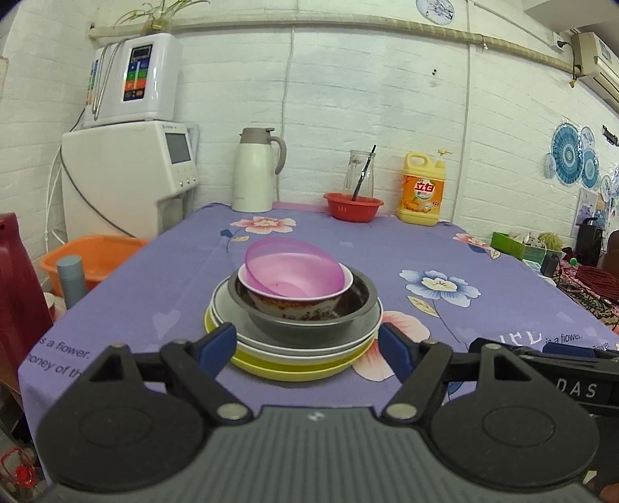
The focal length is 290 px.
Input: Depth reading at the tilted pink plastic bowl near x=294, y=267? Tell me briefly.
Output: 313 millimetres, roughly.
Input: What's the distance to the grey metal bowl near x=310, y=325 from the camera position? Tell me briefly.
Output: Somewhere near 219 millimetres.
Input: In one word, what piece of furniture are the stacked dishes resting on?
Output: Table
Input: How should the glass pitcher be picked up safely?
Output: Gently, with a steady grip
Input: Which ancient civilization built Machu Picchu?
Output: The Inca
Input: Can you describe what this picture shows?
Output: A black gripper faces a stack of bowls and plates on a table with a flowered purple cloth, with a jug, a yellow bottle and white machines behind it.
Input: Looking at this photo, what's the depth of the orange basin near x=93, y=259? Tell me briefly.
Output: Looks like 692 millimetres.
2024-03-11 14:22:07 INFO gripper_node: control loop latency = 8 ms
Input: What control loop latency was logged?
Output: The logged control loop latency was 8 ms.
